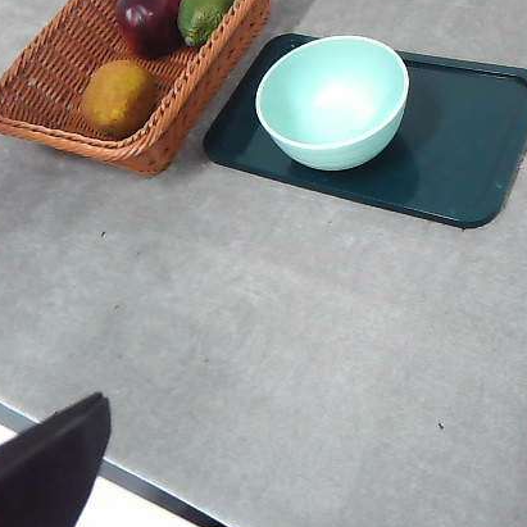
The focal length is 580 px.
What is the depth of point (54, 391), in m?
0.427
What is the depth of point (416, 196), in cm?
45.0
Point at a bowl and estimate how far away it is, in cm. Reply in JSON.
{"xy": [330, 100], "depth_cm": 49.6}
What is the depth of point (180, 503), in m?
0.375
